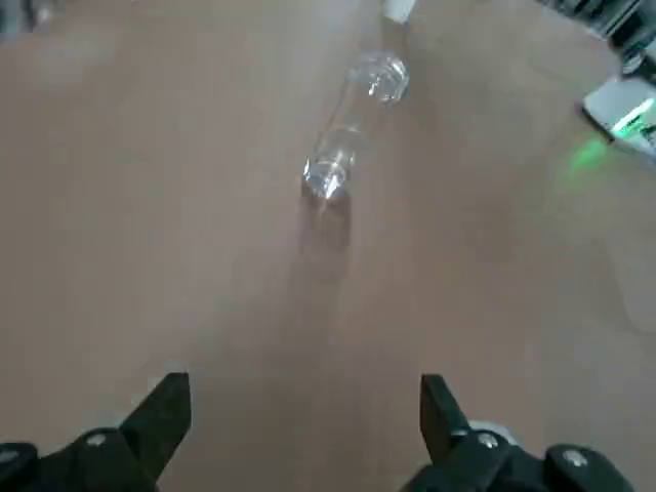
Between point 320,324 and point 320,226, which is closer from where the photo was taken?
point 320,324

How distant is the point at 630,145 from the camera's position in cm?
86.4

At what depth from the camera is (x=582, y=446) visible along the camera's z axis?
1.311 feet

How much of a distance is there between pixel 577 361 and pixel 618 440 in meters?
0.09

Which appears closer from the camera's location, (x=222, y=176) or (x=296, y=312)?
(x=296, y=312)

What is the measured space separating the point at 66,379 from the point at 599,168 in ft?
2.97

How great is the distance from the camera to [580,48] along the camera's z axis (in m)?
1.17

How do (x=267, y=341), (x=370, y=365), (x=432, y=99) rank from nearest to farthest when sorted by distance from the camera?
(x=267, y=341) → (x=370, y=365) → (x=432, y=99)

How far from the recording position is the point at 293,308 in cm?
37.0

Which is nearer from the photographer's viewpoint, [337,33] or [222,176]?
[222,176]

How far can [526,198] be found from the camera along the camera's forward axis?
2.039 feet

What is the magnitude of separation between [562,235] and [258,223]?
0.47 meters

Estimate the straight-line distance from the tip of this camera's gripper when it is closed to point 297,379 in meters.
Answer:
0.19

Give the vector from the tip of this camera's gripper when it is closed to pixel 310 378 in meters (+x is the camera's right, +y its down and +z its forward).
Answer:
(-0.009, 0.058, 0.183)

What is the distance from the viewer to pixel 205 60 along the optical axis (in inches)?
20.76

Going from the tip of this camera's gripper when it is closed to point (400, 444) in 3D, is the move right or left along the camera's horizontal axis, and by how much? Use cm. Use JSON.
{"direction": "right", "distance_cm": 6.8}

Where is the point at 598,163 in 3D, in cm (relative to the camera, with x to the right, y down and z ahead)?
(53.5, -17.6, 78.6)

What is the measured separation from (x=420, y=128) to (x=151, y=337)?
495 mm

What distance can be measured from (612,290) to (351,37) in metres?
0.59

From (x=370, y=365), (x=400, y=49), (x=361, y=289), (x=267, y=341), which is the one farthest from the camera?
(x=400, y=49)

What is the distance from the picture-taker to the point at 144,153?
0.41 meters

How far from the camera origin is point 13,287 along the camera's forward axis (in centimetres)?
29.7

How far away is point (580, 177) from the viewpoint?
2.376 feet

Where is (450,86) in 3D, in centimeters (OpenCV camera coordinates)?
(22.6, -30.9, 74.1)

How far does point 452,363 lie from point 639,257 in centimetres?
46.1

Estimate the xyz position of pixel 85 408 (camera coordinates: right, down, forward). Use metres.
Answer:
(-0.168, 0.108, 0.271)

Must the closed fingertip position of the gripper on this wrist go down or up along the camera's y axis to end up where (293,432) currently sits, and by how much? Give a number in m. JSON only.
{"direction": "down", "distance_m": 0.091}
